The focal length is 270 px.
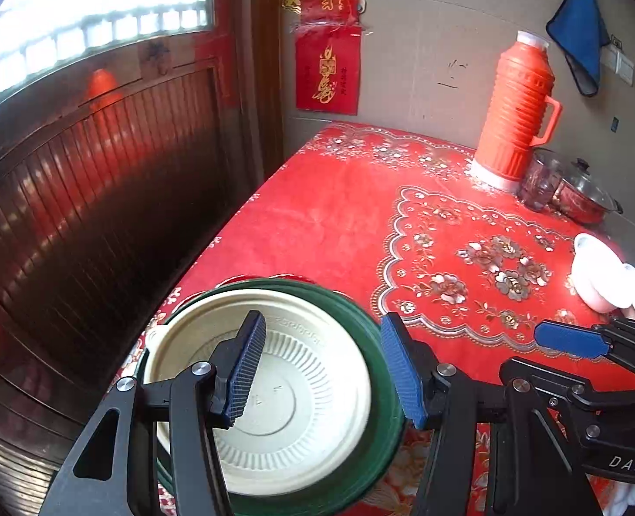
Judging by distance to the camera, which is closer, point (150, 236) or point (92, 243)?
point (92, 243)

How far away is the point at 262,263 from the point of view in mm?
310

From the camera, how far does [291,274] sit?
0.970 ft

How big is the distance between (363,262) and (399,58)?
0.566 metres

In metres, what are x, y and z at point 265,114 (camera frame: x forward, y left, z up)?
(0.671, 0.149, 0.403)

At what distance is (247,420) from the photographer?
167 mm

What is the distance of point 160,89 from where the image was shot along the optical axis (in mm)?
361

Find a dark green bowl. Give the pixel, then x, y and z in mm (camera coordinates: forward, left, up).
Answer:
(386,400), at (137, -40, -83)

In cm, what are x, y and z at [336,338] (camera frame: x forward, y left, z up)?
(17.8, -1.3, -5.5)

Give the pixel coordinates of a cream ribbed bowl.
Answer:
(282,386)

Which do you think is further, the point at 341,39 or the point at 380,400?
the point at 341,39

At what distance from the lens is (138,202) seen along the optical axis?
1.353ft

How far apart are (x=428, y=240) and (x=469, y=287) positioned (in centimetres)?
8.6

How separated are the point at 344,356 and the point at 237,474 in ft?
0.364

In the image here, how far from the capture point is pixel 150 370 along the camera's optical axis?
0.445ft

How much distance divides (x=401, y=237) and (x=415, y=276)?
6.8 cm

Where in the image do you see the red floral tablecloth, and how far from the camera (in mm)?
[333,212], 377 mm

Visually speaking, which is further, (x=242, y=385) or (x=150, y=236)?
(x=150, y=236)

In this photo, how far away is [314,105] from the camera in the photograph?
68.0 centimetres

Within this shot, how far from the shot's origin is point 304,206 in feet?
1.271
